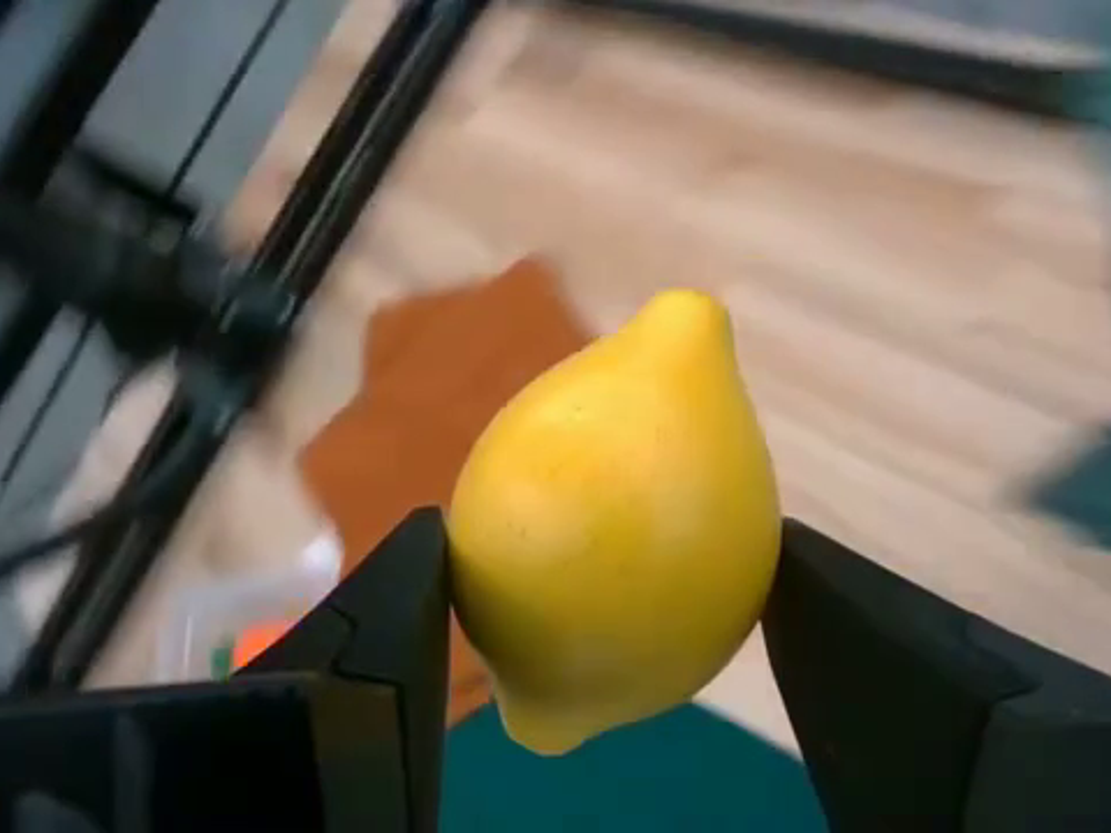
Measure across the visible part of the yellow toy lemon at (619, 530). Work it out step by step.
True size ≈ 4.4 cm
Edge pixels: (550, 368), (690, 695)
Size in pixels = √((690 − 550)² + (695 − 368)²) = 356 px
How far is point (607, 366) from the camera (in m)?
0.092
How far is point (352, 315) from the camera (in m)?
0.608
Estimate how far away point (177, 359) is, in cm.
61.8
